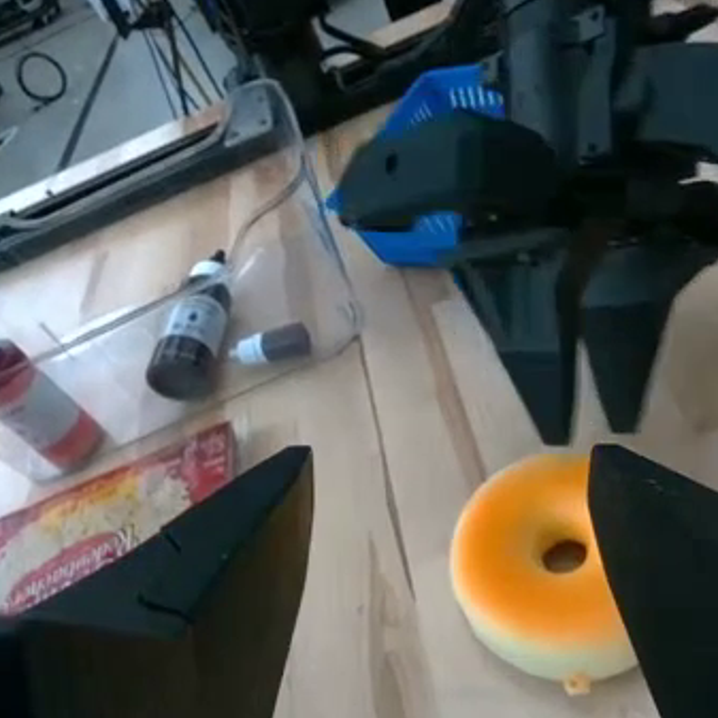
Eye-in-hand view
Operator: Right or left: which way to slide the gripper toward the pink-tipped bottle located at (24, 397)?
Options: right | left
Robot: left
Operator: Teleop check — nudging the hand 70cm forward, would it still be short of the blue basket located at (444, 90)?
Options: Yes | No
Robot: No
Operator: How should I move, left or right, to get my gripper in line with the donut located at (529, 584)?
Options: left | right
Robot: right
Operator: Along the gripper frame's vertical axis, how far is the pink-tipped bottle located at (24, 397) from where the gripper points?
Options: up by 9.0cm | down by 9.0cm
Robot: down by 9.0cm
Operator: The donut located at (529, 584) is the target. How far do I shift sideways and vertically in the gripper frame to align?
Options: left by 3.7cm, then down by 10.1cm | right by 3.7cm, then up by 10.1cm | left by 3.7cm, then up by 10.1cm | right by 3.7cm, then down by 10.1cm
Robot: right by 3.7cm, then down by 10.1cm
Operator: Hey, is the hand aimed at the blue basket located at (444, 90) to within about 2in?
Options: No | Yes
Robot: No
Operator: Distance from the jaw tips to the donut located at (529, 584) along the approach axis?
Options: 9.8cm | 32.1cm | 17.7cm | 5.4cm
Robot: 9.8cm
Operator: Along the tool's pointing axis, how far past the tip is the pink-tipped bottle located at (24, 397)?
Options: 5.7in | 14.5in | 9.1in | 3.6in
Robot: 9.1in
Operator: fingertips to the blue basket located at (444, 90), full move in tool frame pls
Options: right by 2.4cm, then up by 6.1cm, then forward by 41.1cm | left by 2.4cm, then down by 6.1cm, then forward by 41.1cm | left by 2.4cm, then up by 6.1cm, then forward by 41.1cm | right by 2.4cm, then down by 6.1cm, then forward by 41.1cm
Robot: right by 2.4cm, then up by 6.1cm, then forward by 41.1cm
